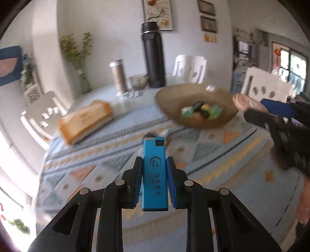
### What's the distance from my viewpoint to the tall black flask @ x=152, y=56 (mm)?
531

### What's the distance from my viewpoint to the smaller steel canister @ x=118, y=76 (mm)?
567

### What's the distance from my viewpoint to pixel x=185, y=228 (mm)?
134

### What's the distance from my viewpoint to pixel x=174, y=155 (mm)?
264

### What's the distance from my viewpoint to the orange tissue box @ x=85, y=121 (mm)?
330

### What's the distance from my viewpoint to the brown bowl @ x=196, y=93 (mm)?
434

